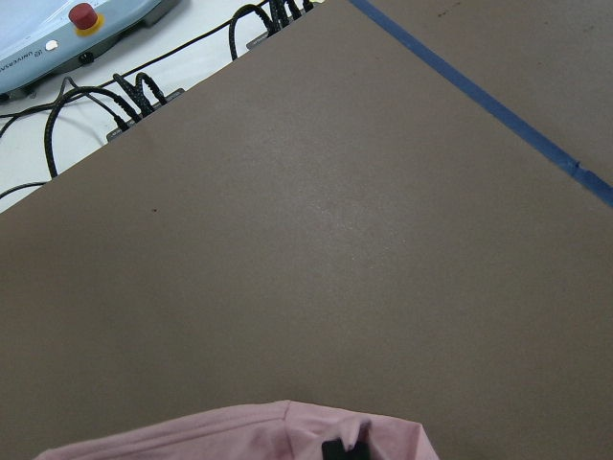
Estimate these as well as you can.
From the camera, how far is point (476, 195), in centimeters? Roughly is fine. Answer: 26 centimeters
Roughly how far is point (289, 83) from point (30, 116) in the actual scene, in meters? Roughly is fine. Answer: 0.37 meters
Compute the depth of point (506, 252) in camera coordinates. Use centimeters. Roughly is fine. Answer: 24 centimeters
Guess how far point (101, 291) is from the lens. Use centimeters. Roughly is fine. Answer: 28 centimeters
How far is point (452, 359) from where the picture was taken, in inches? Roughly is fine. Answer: 9 inches
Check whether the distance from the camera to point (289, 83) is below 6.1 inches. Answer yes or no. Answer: no
